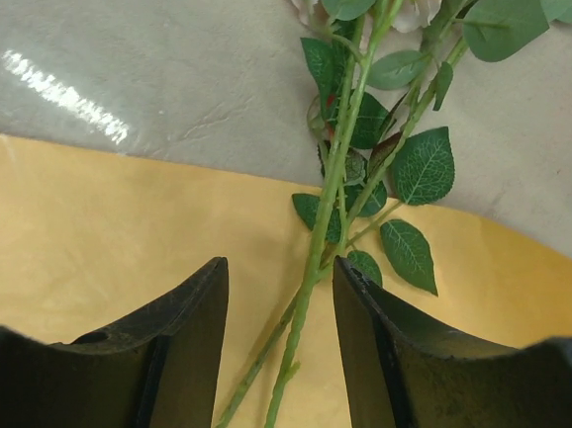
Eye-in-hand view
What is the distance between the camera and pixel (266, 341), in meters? 0.193m.
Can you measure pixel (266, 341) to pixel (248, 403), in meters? 0.033m.
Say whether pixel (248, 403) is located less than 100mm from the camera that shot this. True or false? False.
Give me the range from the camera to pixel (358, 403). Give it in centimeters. 9.8cm.
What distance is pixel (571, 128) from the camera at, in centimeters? 23.8cm.
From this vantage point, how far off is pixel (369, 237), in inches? 7.9in.
